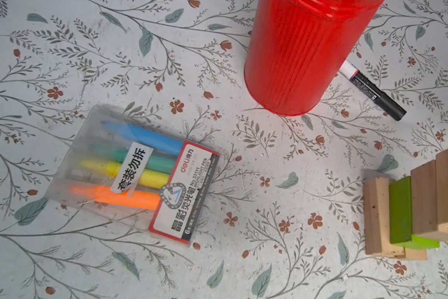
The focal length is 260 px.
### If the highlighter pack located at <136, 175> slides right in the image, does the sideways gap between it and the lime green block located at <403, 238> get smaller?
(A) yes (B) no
(A) yes

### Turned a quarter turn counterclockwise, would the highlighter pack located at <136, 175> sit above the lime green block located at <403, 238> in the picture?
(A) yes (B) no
(B) no

